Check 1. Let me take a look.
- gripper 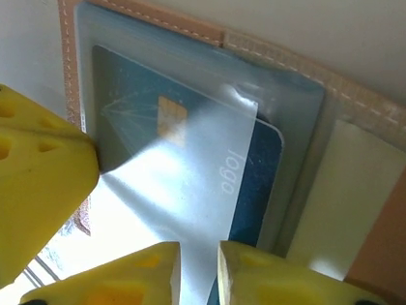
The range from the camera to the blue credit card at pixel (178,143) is 9.3 centimetres.
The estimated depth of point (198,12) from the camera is 8.3 centimetres.
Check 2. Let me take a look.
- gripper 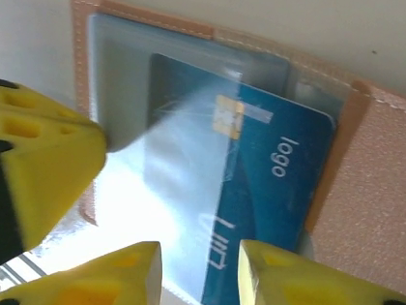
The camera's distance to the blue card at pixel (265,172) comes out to 10.5 centimetres.
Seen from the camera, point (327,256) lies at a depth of 11.4 centimetres.
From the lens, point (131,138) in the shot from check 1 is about 10.4 centimetres away.
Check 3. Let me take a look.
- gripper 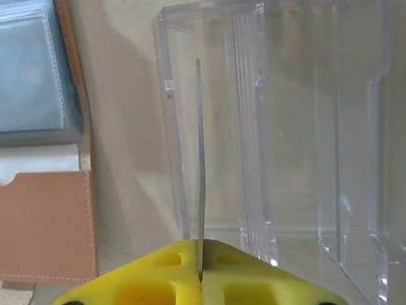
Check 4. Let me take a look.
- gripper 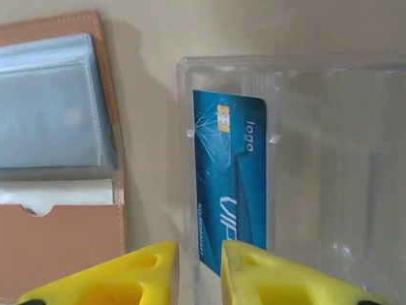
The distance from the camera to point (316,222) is 18.4 centimetres.
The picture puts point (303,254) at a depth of 19.0 centimetres.
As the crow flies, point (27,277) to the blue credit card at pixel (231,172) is 14.1 centimetres.
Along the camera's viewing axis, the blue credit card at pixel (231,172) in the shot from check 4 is 15.5 centimetres out.
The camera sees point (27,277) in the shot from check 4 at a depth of 21.7 centimetres.
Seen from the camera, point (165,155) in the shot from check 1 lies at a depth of 9.8 centimetres.
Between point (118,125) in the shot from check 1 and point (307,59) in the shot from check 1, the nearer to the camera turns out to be point (307,59) in the shot from check 1.
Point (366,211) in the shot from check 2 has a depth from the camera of 10.2 centimetres.
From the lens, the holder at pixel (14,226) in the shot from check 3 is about 19.9 centimetres away.
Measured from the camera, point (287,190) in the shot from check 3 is 17.5 centimetres away.
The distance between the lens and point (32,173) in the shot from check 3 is 19.1 centimetres.
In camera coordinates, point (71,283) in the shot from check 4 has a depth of 7.0 centimetres.
